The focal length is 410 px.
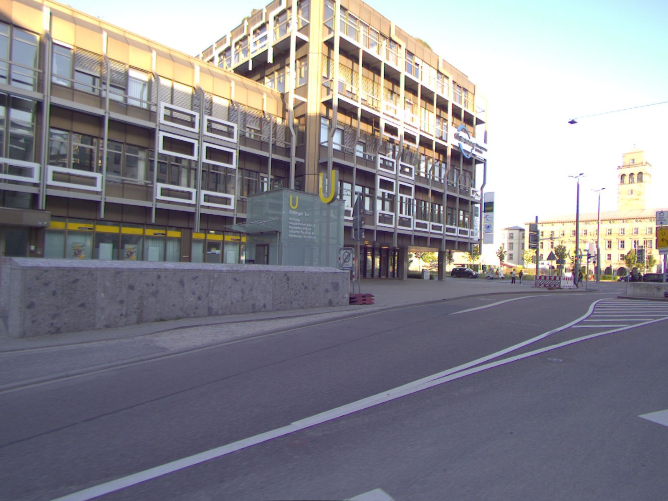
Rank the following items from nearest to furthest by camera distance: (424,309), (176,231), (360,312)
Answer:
(360,312) → (424,309) → (176,231)

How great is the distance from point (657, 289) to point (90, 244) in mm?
30544

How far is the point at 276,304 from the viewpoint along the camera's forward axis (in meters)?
10.9

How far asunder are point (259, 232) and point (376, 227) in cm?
1703

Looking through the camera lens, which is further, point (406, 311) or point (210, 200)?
point (210, 200)

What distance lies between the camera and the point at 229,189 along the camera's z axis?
1074 inches

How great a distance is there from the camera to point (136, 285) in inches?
333

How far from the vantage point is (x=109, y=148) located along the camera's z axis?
816 inches

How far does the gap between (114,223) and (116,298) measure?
48.1ft

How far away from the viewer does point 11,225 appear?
17.7m

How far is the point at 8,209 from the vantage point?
16.4 meters

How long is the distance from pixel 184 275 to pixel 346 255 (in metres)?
6.10

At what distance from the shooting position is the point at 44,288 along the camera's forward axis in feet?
24.1

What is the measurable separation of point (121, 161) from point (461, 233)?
1216 inches

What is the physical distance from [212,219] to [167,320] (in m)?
17.2

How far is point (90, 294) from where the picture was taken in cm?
788

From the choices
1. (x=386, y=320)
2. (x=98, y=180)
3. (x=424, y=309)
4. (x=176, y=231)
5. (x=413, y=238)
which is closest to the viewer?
(x=386, y=320)

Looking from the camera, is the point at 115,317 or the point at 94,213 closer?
the point at 115,317

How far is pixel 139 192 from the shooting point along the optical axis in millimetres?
21661

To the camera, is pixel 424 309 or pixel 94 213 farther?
pixel 94 213

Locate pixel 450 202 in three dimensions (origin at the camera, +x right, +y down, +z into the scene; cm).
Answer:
(1141, -455, 4126)

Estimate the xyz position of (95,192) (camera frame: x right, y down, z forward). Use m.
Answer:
(-11.43, -2.68, 19.08)

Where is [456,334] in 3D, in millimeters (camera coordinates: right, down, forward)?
(2318, 1530, 7934)
